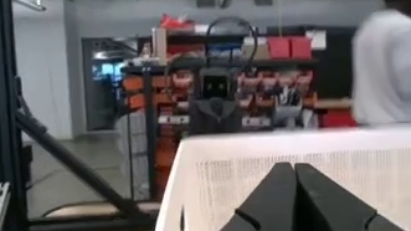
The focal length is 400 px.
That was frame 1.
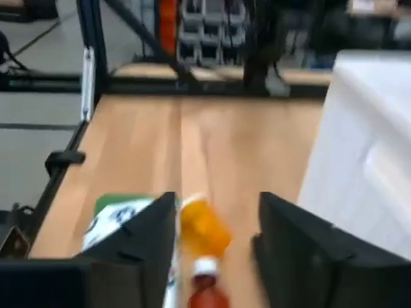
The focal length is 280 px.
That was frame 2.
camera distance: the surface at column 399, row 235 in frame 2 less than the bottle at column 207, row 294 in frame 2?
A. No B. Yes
B

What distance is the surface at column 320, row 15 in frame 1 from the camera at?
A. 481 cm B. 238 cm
A

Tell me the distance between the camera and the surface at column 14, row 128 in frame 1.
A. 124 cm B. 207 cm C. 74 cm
C

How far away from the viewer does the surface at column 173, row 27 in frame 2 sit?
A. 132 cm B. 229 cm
B

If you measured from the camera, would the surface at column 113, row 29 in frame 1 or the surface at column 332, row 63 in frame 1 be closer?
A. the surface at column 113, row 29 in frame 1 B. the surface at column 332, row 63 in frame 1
B

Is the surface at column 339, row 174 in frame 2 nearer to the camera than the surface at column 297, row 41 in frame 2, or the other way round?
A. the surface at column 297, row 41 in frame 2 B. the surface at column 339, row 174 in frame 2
B

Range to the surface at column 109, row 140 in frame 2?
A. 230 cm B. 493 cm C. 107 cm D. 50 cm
D

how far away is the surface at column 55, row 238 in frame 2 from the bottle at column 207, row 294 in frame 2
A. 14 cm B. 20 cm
B

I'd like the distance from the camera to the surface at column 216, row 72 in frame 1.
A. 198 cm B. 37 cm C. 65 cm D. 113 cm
C

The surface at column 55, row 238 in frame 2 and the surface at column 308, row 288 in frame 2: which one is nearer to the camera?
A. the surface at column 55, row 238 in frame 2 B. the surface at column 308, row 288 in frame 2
B

